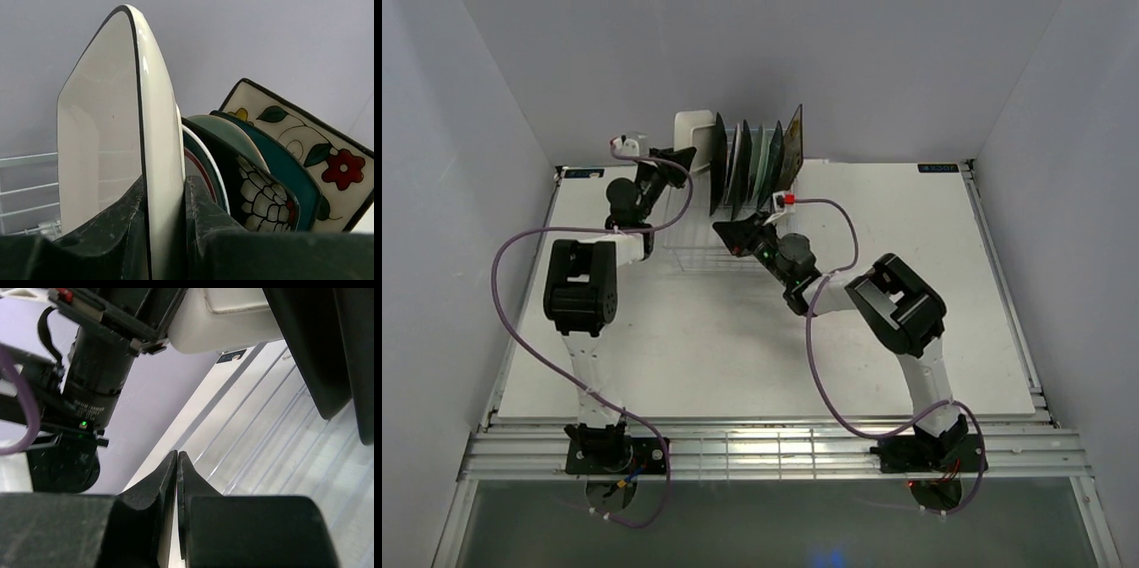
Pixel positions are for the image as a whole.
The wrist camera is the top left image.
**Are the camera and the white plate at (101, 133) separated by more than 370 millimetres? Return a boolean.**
False

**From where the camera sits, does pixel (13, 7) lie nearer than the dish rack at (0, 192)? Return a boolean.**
True

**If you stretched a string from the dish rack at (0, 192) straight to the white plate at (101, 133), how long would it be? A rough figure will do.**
~22 centimetres.

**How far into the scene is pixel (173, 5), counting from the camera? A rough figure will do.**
~35 centimetres.

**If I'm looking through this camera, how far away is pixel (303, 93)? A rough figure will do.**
~60 centimetres.

